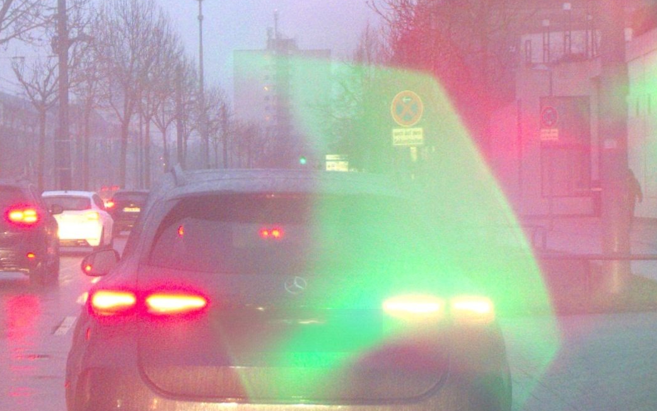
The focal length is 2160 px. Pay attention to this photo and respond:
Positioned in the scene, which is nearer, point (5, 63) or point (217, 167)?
point (217, 167)

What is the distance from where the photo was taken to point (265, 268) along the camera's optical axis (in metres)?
8.21

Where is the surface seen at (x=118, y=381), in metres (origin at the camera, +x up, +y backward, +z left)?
(-0.66, -8.23, 0.80)

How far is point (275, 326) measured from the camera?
26.8 feet

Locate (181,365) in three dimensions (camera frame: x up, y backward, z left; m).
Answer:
(-0.61, -8.20, 0.56)

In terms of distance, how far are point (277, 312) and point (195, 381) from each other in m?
0.40

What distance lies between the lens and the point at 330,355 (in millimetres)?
8206

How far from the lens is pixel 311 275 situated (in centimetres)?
823

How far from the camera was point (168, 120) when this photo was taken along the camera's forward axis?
8237mm

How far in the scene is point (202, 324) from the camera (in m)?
8.22

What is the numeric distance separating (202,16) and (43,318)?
1.28 metres

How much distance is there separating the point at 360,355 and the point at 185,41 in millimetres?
1362

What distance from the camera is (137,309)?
323 inches

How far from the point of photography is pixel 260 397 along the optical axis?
8.20 m

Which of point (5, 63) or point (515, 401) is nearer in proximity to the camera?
point (515, 401)

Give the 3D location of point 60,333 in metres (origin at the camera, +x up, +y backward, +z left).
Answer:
(-0.48, -8.10, 1.00)

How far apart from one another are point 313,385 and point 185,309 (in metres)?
0.57

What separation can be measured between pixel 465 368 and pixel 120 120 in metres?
1.62

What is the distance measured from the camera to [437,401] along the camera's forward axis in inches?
323

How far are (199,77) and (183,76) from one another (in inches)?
2.7
